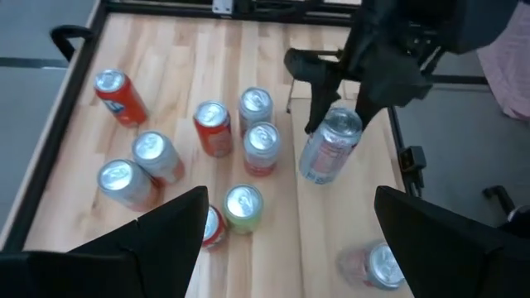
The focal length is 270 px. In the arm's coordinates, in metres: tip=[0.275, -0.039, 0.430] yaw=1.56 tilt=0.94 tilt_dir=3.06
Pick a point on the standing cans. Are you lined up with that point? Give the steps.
Standing cans: pixel (261, 148)
Spot straight below the gripper: (251, 296)
Gap right in the picture ~ 0.005 m
Gap up in the picture ~ 0.211 m
Picture right, in the arm's axes = (cos(yaw), sin(yaw)) = (cos(1.56), sin(1.56)) = (0.011, 1.000)
Picture up, in the arm's axes = (-sin(yaw), cos(yaw)) = (-1.000, 0.011)
Move = gap right * picture right + gap up * picture up = 0.005 * (0.011, 1.000) + 0.211 * (-1.000, 0.011) = (-0.211, 0.007) m
Target = tip + move = (0.275, -0.039) + (-0.211, 0.007) = (0.064, -0.032) m
Distance to move = sqrt((-0.211)**2 + 0.007**2) = 0.211 m
Lined up (within 0.02 m)? 0.211 >= 0.02, so no
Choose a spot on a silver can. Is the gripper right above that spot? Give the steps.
Silver can: pixel (332, 148)
Spot straight below the gripper: (251, 296)
Gap right in the picture ~ 0.092 m
Gap up in the picture ~ 0.153 m
Picture right, in the arm's axes = (cos(yaw), sin(yaw)) = (cos(1.56), sin(1.56)) = (0.011, 1.000)
Picture up, in the arm's axes = (-sin(yaw), cos(yaw)) = (-1.000, 0.011)
Move = gap right * picture right + gap up * picture up = 0.092 * (0.011, 1.000) + 0.153 * (-1.000, 0.011) = (-0.152, 0.094) m
Target = tip + move = (0.275, -0.039) + (-0.152, 0.094) = (0.123, 0.055) m
Distance to move = sqrt((-0.152)**2 + 0.094**2) = 0.179 m
Lined up (within 0.02 m)? 0.179 >= 0.02, so no
